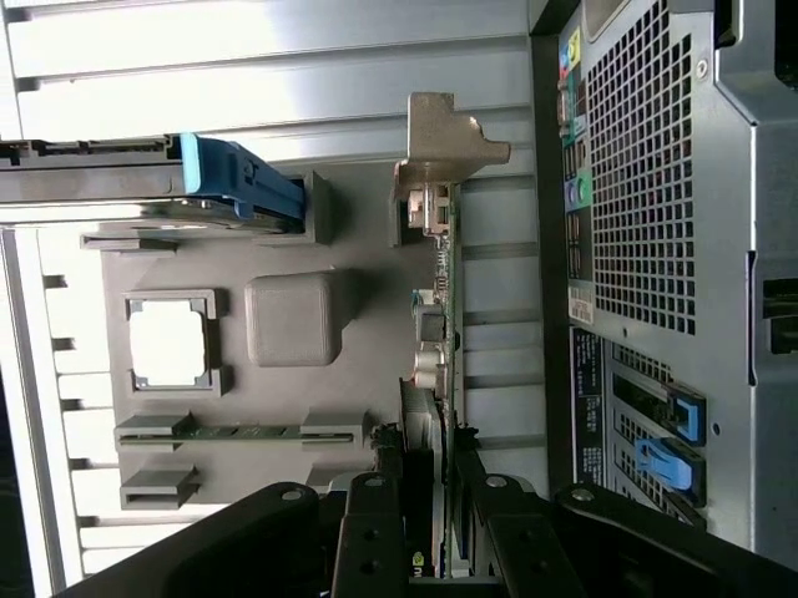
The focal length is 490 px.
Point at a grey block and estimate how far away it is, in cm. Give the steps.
Pixel: (297, 320)
Endpoints: (294, 274), (298, 365)
Span in the image = sqrt((298 - 294)^2 + (365 - 274)^2) = 91 px
Actual span ≈ 2.9 cm
Depth = focal length * actual span / span in the image = 490 * 2.9 / 91 = 15.6 cm
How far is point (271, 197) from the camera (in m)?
0.200
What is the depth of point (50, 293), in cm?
30.8
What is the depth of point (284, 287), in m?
0.156
